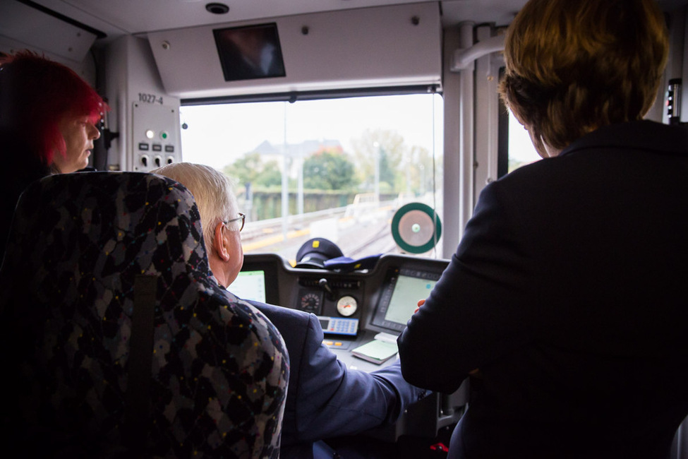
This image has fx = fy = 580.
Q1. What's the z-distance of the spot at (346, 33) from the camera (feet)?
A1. 7.8 ft

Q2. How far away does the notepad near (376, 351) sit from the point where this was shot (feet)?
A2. 6.3 ft

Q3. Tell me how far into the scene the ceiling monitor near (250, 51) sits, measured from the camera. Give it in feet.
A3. 8.3 ft

